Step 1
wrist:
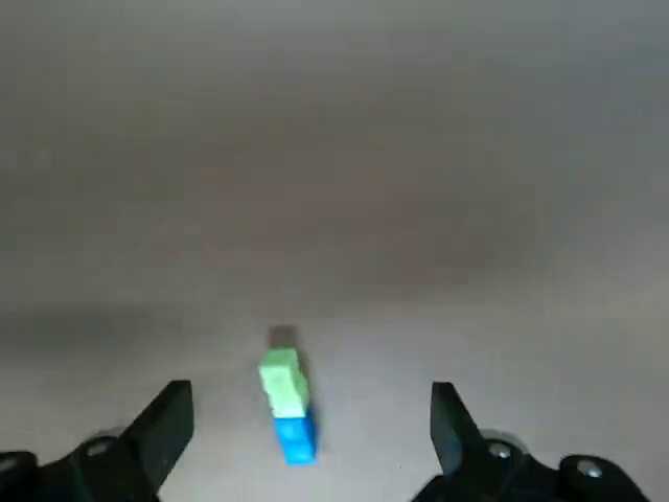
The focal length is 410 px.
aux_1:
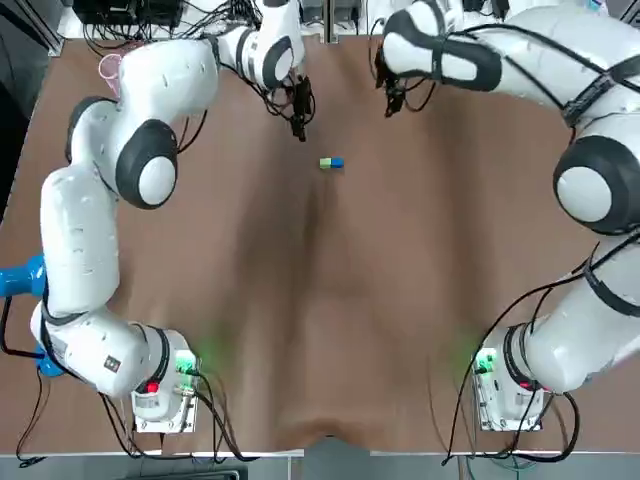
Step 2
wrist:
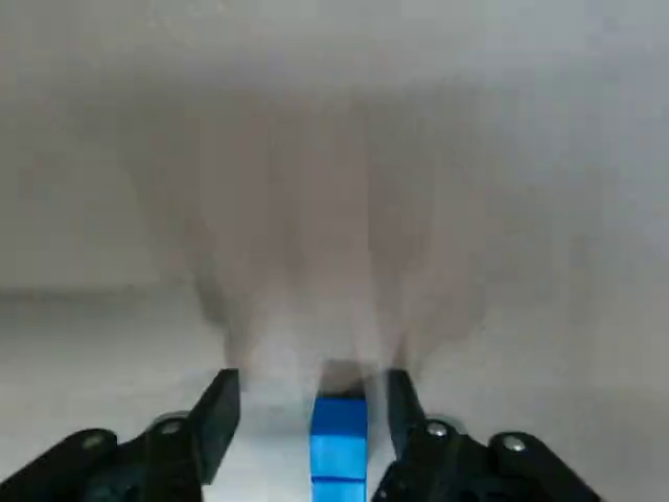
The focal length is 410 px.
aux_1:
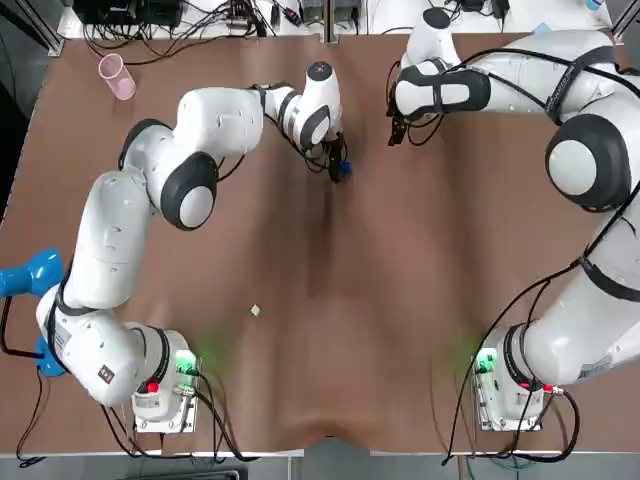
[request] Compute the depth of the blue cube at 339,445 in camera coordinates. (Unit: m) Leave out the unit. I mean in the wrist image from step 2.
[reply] 0.137
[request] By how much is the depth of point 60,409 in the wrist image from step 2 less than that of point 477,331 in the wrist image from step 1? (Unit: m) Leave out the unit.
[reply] 0.082
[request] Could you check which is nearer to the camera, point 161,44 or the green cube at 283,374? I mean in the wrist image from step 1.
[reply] point 161,44
